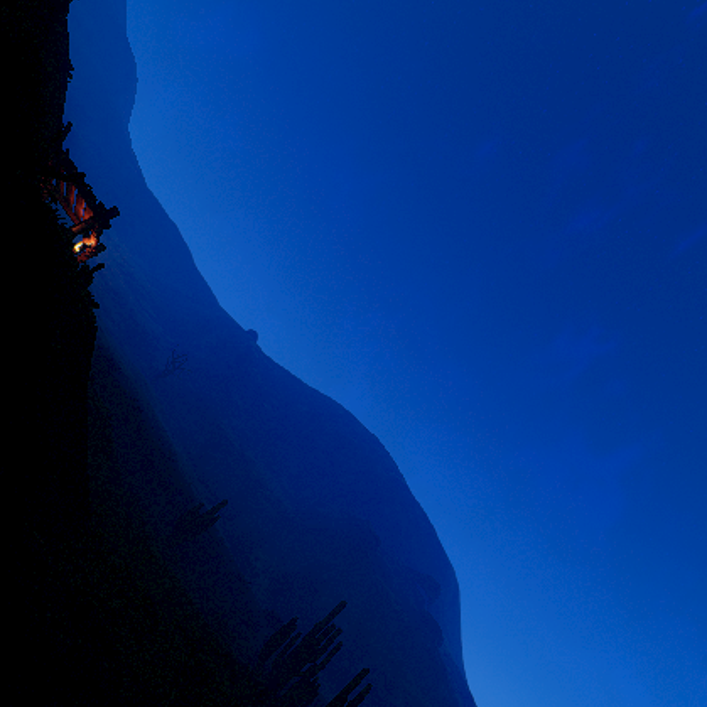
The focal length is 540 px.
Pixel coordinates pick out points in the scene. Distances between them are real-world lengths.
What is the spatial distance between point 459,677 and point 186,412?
54.9 metres

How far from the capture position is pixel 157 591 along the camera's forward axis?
16.4 metres

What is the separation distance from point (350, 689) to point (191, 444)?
169 ft

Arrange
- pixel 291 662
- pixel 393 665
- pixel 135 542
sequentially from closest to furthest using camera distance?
pixel 135 542 < pixel 291 662 < pixel 393 665

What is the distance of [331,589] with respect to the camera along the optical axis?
200 ft

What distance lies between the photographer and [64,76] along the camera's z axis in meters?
18.6

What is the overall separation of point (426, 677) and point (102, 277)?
68820 millimetres

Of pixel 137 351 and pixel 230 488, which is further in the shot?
pixel 137 351

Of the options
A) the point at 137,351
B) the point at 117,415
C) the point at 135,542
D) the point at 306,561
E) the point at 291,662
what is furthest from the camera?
the point at 137,351

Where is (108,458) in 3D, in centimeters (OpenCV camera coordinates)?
(-1041, 449, 2284)

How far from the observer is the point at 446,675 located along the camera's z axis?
65504 millimetres

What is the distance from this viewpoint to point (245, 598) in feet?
131

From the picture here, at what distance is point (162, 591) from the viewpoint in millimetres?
17697

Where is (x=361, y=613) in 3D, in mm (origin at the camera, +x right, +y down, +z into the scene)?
(963, 29839, 60778)

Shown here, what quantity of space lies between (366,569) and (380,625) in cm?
852

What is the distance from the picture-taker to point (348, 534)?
7485 cm

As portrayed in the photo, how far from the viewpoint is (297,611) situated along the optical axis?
54676 mm

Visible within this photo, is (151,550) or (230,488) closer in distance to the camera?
(151,550)

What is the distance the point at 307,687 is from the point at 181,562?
42.7ft

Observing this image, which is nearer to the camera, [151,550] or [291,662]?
[151,550]

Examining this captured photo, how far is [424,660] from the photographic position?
63429 millimetres

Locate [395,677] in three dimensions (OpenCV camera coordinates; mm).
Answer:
(4429, 34125, 55558)

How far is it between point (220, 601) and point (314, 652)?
1393cm
